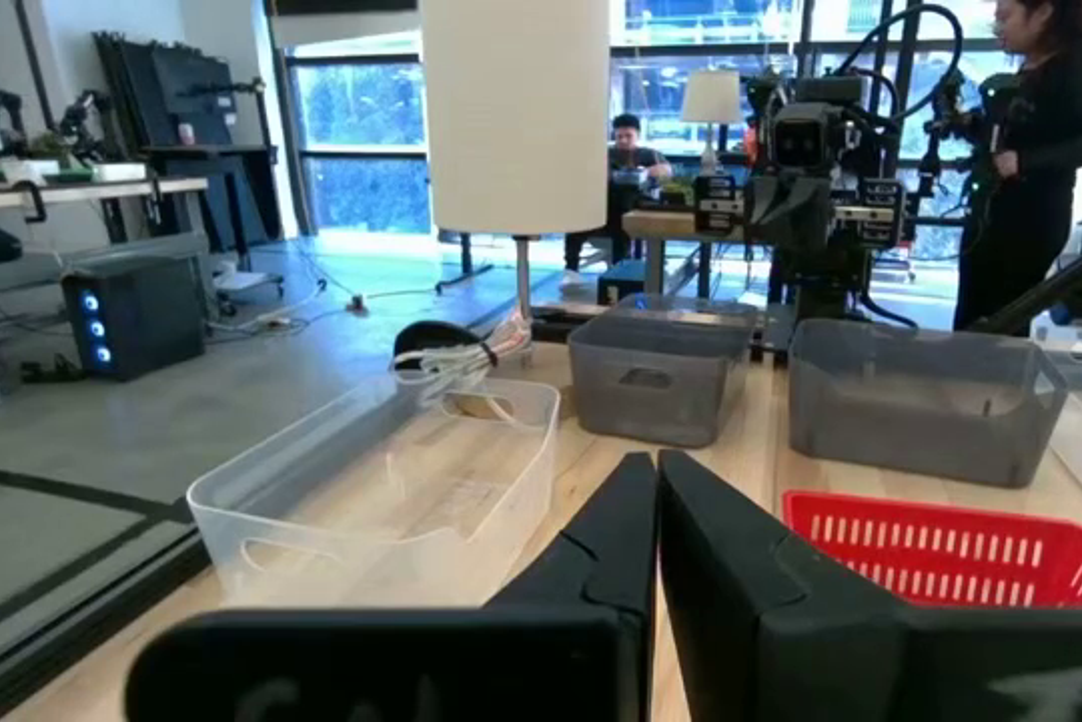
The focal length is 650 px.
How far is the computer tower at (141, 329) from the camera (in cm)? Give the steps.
Physical size: about 53.2 cm
Endpoints: (122, 259), (152, 369)
Size in pixels = sqrt((152 - 122)^2 + (369 - 259)^2) = 114 px
Distance = focal length * physical size / size in pixels = 650 * 53.2 / 114 = 303.3 cm
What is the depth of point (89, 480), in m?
2.183
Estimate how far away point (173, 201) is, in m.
3.542
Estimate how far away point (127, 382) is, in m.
3.023
